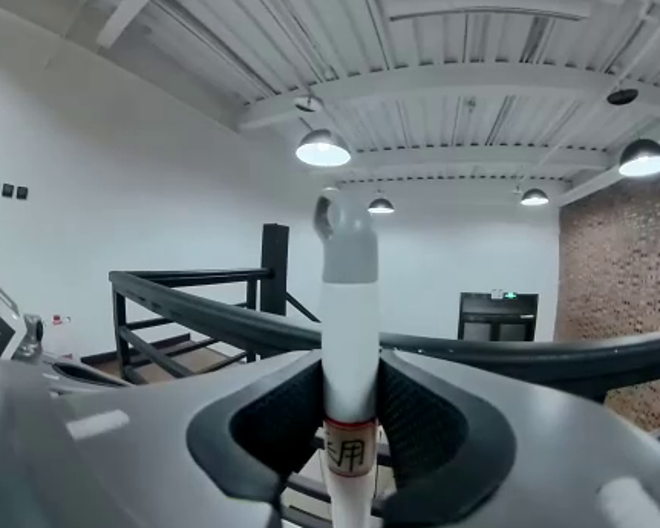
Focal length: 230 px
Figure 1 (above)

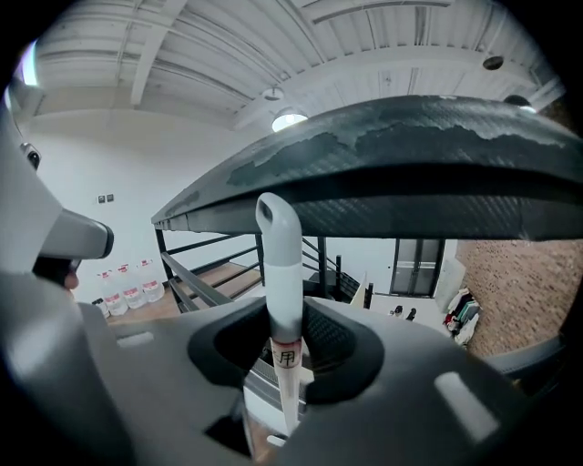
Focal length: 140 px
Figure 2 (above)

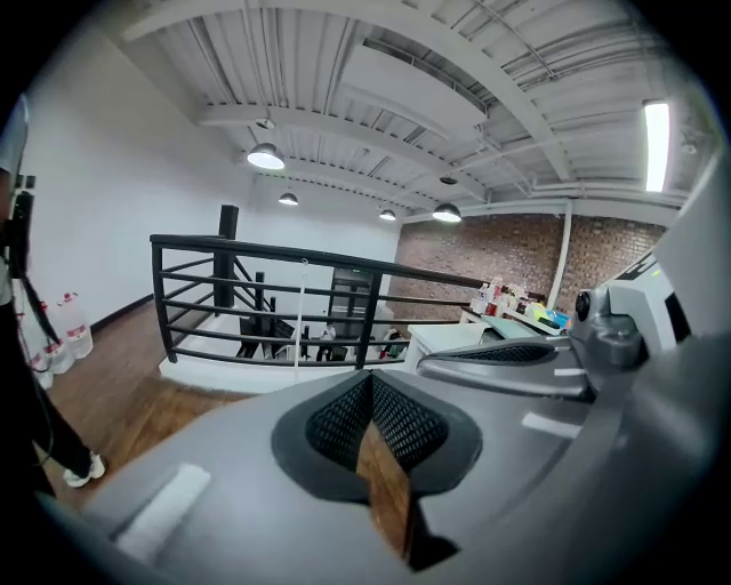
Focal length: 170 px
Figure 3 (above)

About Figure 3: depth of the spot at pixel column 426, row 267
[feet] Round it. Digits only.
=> 17
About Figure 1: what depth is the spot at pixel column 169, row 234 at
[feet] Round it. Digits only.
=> 7
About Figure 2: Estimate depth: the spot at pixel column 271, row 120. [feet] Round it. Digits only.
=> 9
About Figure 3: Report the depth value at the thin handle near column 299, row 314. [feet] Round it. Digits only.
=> 3
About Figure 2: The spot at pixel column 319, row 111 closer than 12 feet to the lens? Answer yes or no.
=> yes
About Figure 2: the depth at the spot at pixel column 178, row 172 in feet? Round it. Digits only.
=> 5
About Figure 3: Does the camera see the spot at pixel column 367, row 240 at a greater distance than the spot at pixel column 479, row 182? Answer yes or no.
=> yes
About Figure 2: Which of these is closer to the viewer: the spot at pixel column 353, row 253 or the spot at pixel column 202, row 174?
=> spot at pixel column 202, row 174
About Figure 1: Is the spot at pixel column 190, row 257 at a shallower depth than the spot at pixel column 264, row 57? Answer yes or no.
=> no
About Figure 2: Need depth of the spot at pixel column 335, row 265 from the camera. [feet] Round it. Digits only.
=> 13
